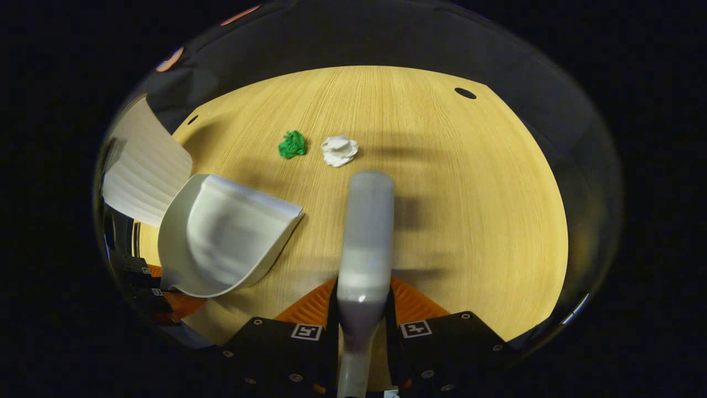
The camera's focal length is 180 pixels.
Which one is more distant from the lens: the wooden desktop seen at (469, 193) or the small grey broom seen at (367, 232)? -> That's the wooden desktop.
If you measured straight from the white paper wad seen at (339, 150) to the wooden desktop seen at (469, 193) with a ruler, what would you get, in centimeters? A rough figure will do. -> Best guess: 18 cm.
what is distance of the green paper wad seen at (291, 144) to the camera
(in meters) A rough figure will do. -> 0.22 m or so.
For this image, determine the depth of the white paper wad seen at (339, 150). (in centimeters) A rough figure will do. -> Somewhere near 20 cm.
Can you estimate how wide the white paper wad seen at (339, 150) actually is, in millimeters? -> Something like 44 mm.
